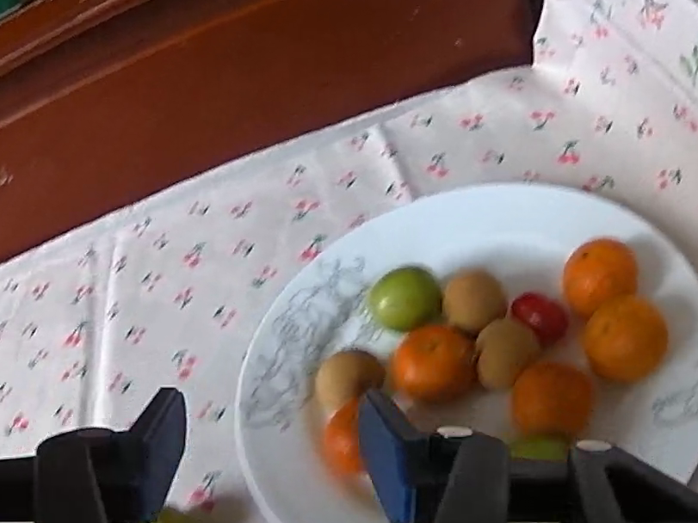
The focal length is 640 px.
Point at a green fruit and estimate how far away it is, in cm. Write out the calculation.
Location: (406, 298)
Edges: (371, 313), (437, 284)
Apparent size = sqrt((437 - 371)^2 + (313 - 284)^2) = 72 px
Actual size ≈ 3.1 cm
Depth = focal length * actual size / apparent size = 640 * 3.1 / 72 = 27.6 cm
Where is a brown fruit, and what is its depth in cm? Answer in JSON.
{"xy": [473, 298], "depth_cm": 25.2}
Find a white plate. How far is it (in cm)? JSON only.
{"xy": [516, 231], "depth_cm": 29.0}
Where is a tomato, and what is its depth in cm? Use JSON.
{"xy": [545, 317], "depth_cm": 23.6}
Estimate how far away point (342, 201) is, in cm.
36.8
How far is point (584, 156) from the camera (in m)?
0.315
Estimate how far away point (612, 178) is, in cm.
29.6
